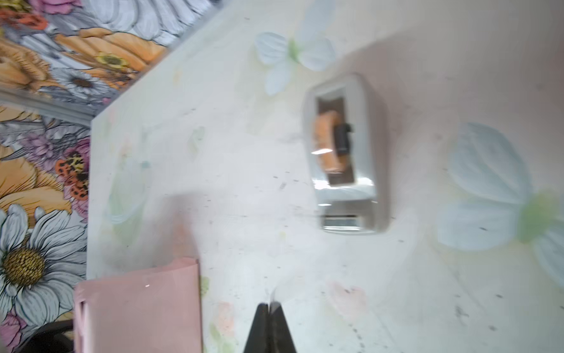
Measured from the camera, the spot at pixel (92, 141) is 66.6 cm away.
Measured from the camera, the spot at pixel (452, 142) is 17.0 cm away.
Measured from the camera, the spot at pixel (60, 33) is 40.9 cm away.
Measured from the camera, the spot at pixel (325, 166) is 17.0 cm away.
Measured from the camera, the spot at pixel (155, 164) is 42.0 cm away.
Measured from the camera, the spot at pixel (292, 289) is 22.8 cm away.
